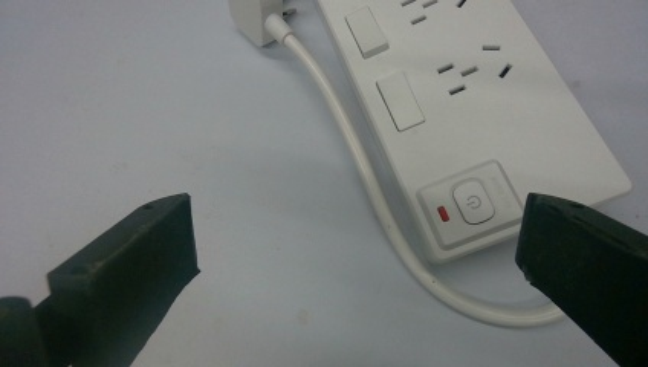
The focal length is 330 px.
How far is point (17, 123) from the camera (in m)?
0.246
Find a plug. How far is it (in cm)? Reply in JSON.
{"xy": [254, 20], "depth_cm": 19.4}
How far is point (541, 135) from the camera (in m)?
0.144
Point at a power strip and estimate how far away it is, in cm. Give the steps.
Pixel: (476, 115)
Edge pixels: (378, 136), (550, 64)
Size in pixels = sqrt((550 - 378)^2 + (136 - 64)^2) = 186 px
Actual size ≈ 8.4 cm
Distance = focal length * actual size / size in pixels = 330 * 8.4 / 186 = 14.9 cm
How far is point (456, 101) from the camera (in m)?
0.155
